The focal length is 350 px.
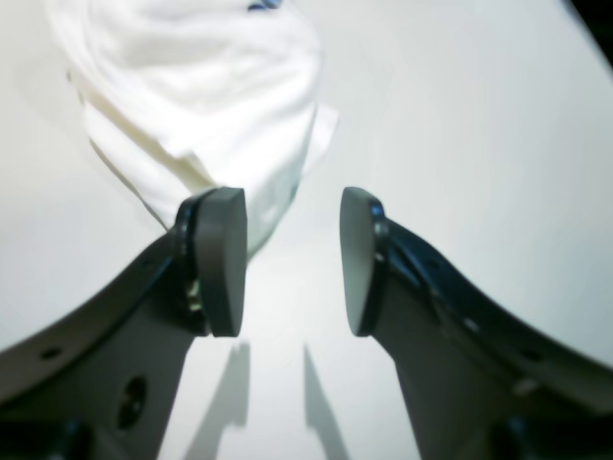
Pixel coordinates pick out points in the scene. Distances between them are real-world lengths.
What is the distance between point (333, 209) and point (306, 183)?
0.028 meters

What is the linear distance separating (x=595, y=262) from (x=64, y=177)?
390mm

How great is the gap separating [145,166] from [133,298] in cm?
18.2

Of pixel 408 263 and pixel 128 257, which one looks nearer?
pixel 408 263

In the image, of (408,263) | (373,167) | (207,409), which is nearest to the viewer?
(408,263)

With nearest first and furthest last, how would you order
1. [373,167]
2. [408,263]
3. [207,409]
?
[408,263] < [207,409] < [373,167]

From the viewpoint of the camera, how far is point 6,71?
0.885ft

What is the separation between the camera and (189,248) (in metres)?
0.084

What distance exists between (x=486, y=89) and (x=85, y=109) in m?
0.339

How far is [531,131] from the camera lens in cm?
31.3

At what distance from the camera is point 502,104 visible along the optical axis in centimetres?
32.3

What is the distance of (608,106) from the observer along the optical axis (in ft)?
1.121

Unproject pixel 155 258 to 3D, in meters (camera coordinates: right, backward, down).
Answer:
(-0.035, -0.082, 0.007)

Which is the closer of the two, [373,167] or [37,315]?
[37,315]

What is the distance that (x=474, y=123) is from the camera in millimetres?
308

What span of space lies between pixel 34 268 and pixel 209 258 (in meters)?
0.188

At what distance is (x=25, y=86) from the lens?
26.6cm

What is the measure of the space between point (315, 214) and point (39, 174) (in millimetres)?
189

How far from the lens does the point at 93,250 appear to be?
221 mm

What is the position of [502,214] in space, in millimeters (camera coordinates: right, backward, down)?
(153, -269, -12)

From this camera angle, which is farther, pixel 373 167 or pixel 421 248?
pixel 373 167

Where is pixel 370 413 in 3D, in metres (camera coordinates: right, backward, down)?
(0.037, -0.200, 0.106)

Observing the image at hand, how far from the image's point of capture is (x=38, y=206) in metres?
0.228
